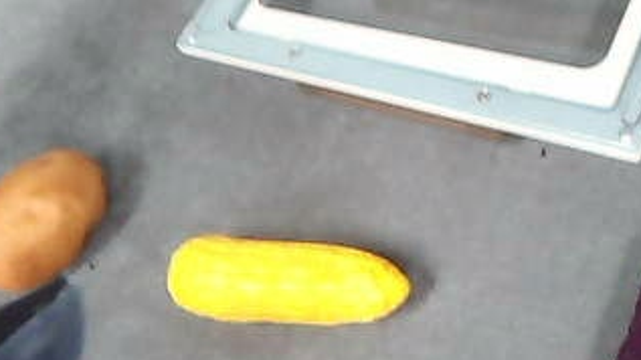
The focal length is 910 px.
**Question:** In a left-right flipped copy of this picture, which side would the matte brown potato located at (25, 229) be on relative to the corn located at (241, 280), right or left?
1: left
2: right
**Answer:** 2

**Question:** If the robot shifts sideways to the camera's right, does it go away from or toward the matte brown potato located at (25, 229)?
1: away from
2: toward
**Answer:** 1

